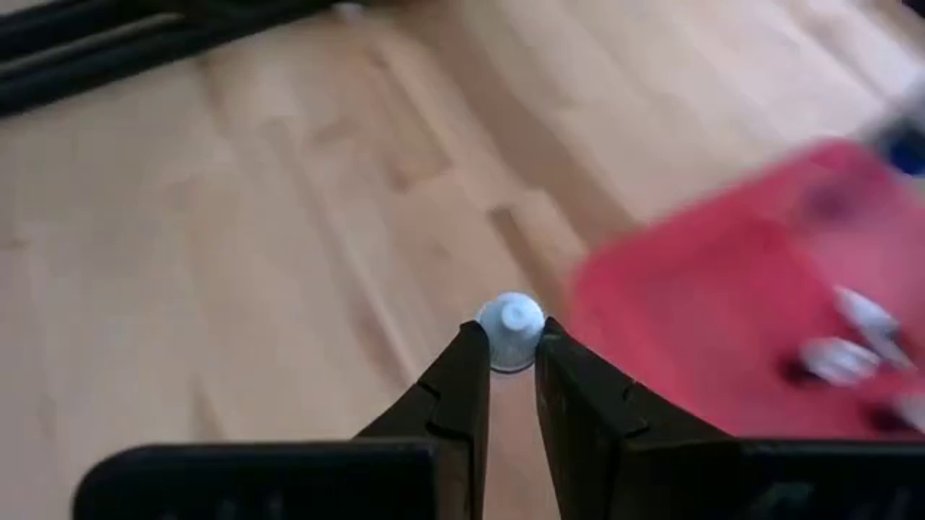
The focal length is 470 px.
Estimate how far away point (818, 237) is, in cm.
29.2
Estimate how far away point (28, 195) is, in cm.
30.2
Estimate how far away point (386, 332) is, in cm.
27.2
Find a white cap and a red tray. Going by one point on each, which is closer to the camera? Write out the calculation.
White cap: pixel (512, 318), depth: about 10.1 cm
Red tray: pixel (704, 296), depth: about 28.4 cm
Depths: 10.1 < 28.4
Closer: white cap
